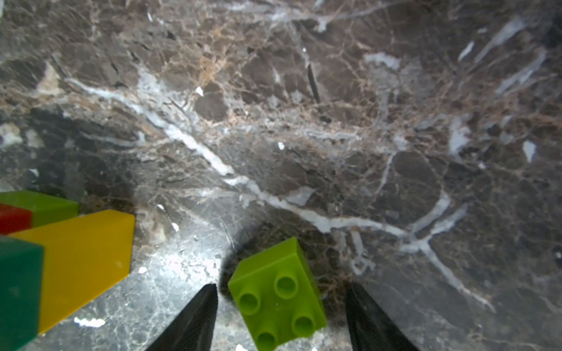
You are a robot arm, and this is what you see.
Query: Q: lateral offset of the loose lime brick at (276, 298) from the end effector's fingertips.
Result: Left by 0.1 cm
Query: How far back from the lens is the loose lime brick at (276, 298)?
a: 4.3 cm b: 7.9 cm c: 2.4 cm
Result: b
